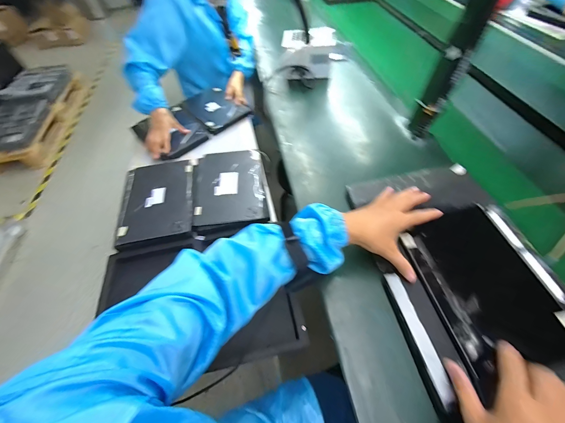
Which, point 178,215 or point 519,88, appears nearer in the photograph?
point 178,215

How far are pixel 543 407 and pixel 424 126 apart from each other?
21.92 inches

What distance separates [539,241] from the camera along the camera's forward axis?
436 millimetres

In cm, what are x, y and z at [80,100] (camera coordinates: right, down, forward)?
(-174.3, -96.3, 206.1)

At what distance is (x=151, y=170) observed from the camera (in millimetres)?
696

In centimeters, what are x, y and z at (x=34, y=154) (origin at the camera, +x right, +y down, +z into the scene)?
(-158.1, -36.5, 152.2)

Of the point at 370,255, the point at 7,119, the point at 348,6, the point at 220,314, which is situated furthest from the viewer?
the point at 7,119

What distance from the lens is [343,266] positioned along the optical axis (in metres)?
0.47

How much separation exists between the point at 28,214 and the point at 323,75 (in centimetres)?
173.5

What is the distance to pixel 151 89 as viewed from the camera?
2.494 ft

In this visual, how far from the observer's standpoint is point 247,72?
3.229 ft

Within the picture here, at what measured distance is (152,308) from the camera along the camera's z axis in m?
0.25

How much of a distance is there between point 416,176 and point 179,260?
48.9 cm

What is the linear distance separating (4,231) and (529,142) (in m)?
2.40

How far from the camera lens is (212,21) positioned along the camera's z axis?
88.6cm

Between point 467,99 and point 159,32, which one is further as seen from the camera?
point 467,99

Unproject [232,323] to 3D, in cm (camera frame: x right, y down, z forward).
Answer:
(-6.8, 15.3, 32.5)

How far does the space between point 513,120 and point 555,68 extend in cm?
24.6

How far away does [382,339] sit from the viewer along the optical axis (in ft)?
1.28

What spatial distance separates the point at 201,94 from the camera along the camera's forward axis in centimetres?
98.1

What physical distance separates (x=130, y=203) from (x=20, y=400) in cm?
55.6

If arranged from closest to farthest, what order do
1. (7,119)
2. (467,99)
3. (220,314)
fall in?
(220,314) → (467,99) → (7,119)
